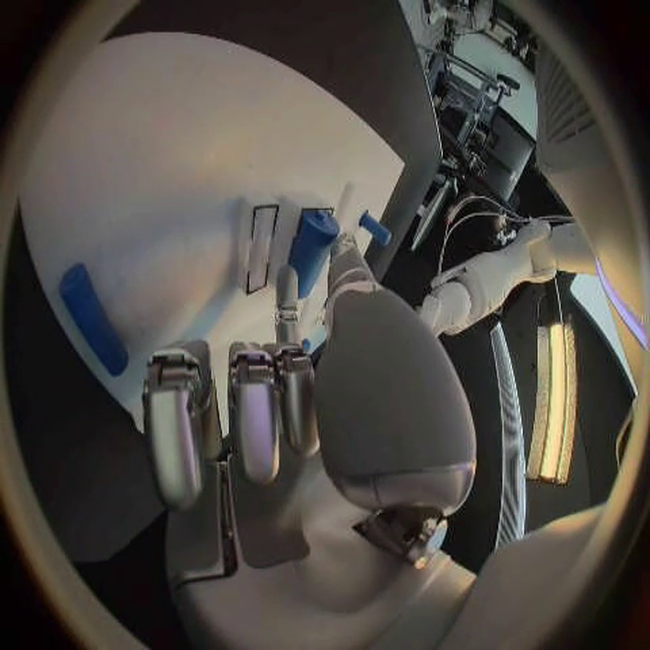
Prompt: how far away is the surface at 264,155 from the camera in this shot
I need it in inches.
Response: 3 in.

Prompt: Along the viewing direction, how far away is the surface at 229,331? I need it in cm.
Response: 15 cm.

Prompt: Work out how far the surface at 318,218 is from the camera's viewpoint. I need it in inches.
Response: 5 in.

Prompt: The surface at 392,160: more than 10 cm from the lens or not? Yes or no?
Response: Yes.

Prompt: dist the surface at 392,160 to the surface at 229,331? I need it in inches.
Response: 11 in.

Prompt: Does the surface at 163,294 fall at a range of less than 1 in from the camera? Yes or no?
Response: No.

